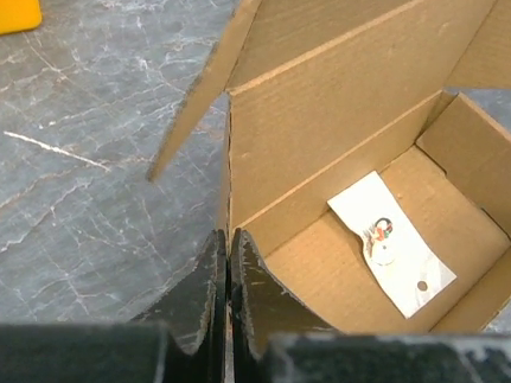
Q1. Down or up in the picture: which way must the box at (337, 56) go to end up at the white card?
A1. Down.

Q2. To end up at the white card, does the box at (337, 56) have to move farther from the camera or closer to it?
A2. Farther.

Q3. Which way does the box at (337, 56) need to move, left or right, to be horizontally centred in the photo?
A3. Left.

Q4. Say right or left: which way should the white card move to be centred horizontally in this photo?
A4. Left.

